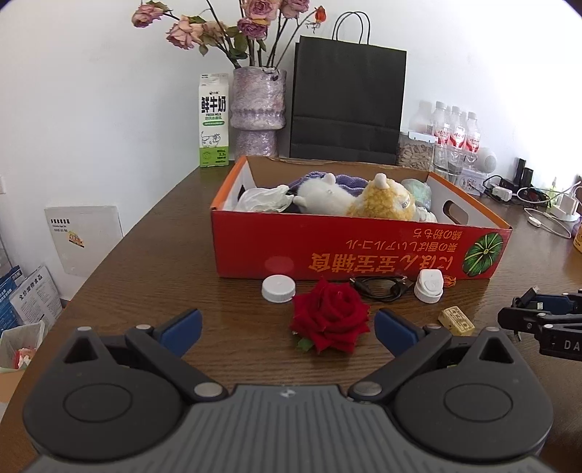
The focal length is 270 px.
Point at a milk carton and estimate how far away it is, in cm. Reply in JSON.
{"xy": [213, 91], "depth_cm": 55.1}
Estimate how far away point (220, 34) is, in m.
0.466
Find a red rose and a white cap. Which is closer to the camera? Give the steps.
Red rose: pixel (330, 316), depth: about 18.4 cm
White cap: pixel (277, 289), depth: about 23.6 cm
Depths: 18.4 < 23.6
Closer: red rose
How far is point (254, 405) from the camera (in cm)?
5.3
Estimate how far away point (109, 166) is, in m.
0.725
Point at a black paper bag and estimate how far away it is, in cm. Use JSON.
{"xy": [348, 87], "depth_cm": 53.9}
